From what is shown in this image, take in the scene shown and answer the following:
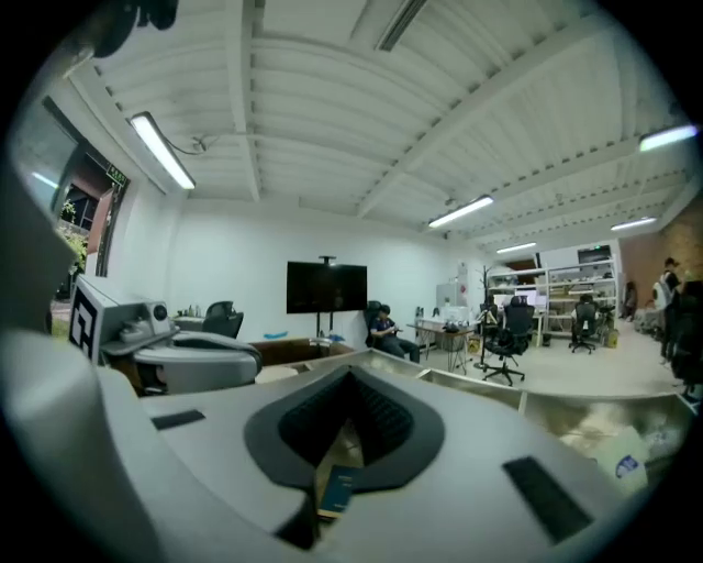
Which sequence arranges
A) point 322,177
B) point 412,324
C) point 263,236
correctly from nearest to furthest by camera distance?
point 322,177 → point 263,236 → point 412,324

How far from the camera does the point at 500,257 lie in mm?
4070

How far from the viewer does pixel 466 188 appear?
220.6 cm

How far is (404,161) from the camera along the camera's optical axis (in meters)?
1.761

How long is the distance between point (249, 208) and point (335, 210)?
1568mm

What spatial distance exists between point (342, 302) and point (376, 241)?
4.793ft

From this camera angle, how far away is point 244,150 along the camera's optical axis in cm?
140.7

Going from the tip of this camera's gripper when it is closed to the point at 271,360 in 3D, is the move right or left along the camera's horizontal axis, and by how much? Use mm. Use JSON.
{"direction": "left", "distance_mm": 324}

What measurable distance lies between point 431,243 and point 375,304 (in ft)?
6.981

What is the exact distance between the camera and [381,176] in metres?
2.228

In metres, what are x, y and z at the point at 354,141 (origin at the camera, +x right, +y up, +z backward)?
(0.050, 1.636, -1.607)

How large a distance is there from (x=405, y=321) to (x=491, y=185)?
2.955 metres

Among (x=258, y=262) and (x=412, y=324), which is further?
(x=412, y=324)

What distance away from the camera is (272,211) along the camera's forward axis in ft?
8.814

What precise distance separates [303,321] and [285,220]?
70.86 inches

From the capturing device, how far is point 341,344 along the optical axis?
69.8cm

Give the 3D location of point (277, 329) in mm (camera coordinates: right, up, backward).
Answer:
(-1212, -800, -2598)

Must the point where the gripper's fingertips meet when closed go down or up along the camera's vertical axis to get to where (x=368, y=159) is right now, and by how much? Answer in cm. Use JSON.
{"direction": "up", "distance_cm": 153.7}

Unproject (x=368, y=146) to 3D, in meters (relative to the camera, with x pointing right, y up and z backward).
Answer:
(0.224, 1.628, -1.686)

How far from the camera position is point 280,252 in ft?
8.828

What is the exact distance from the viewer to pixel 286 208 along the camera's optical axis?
9.054 feet

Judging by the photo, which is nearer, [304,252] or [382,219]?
[304,252]

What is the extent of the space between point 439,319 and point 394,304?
98.0 centimetres

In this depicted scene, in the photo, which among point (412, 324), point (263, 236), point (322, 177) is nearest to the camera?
point (322, 177)

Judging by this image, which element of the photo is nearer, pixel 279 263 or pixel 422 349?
pixel 279 263

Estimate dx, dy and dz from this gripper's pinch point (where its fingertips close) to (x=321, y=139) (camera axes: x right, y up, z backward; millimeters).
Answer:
(-326, 1707, -1467)

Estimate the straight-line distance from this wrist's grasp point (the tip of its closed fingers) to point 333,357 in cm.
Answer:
38.2
